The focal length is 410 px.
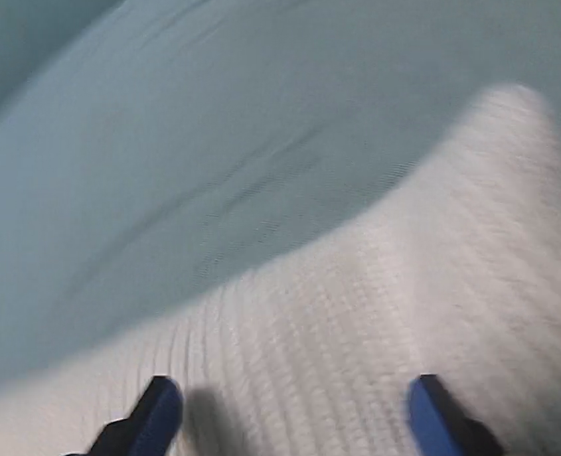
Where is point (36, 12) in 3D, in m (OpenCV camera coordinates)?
(-0.973, -0.896, 1.269)

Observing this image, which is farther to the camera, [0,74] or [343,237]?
[0,74]

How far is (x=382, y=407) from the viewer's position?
114 mm

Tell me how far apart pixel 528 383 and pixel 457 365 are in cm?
2.4

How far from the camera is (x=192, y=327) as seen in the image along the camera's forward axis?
168 mm

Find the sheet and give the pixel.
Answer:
(227,93)

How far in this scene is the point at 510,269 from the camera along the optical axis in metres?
0.122

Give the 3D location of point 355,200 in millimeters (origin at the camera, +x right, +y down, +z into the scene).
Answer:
(35, -13, 189)

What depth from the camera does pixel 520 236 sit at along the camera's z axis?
12.7cm

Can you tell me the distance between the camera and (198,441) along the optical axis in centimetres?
12.9

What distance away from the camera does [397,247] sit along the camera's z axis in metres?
0.152

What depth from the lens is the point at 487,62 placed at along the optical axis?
0.664ft

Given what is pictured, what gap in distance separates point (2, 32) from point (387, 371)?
1844mm

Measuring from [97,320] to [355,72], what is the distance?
217 millimetres

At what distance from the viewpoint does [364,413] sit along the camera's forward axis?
4.52 inches

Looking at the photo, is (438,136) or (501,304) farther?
(438,136)

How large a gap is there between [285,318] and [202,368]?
0.038 meters
